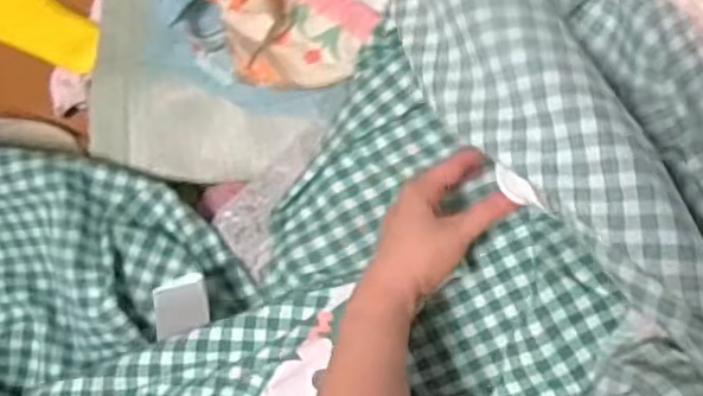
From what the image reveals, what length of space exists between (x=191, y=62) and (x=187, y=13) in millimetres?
65

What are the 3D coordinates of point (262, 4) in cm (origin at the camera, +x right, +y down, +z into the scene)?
(-7.9, -17.6, 69.1)

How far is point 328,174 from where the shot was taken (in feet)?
2.19

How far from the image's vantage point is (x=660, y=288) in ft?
1.48

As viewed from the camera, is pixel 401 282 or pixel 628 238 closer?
pixel 628 238

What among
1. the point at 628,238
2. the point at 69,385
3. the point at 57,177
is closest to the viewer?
the point at 628,238

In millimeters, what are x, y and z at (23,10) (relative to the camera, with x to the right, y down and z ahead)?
(-355, -205, 849)

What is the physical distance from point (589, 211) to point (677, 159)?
0.12 meters

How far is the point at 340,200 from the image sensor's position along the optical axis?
65.3 centimetres

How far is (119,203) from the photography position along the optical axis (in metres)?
0.75

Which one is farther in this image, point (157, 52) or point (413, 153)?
point (157, 52)

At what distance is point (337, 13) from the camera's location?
732 mm

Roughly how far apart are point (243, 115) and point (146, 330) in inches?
9.07

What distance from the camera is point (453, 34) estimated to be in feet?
1.83

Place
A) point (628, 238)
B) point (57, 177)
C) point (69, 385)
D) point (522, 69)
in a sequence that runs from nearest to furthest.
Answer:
point (628, 238) < point (522, 69) < point (69, 385) < point (57, 177)

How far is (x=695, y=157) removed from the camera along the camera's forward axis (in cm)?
53.7

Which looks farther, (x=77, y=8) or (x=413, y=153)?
(x=77, y=8)

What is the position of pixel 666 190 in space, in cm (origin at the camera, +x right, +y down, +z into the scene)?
(19.9, -0.5, 46.7)

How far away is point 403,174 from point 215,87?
0.791ft

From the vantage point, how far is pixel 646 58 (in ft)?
1.84

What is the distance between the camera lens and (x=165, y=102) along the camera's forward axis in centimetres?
77.8

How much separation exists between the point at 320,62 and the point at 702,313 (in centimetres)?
42.1

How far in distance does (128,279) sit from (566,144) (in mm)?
420
